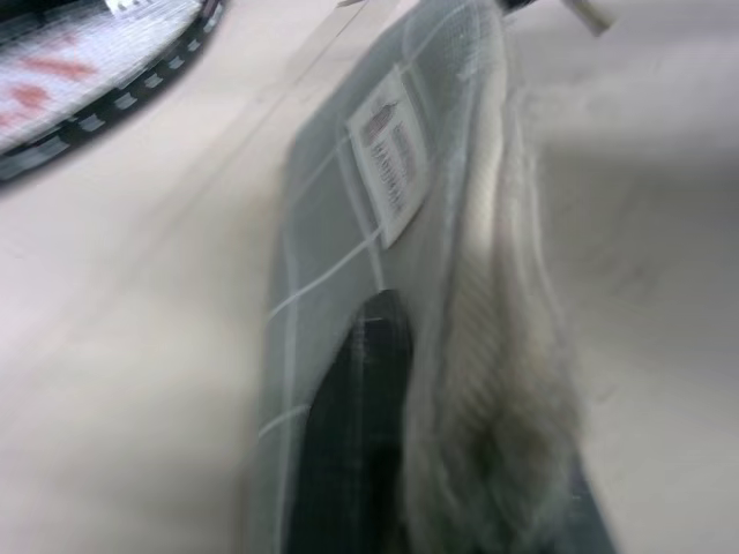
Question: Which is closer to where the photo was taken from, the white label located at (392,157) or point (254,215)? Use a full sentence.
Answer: Of the white label located at (392,157) and point (254,215), the lower depth value goes to the white label located at (392,157).

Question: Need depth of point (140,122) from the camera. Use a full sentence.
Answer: Point (140,122) is at a depth of 29.6 cm.

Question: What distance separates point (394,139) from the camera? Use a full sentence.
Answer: From the look of it, point (394,139) is 12.9 cm from the camera.

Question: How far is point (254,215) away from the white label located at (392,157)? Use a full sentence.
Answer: The 3D distance between point (254,215) and the white label located at (392,157) comes to 10.1 cm.

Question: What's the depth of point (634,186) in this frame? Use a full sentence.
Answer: The distance between the lens and point (634,186) is 17.6 cm.

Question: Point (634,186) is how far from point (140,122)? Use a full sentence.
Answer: The segment joining point (140,122) and point (634,186) has a length of 28.9 cm.

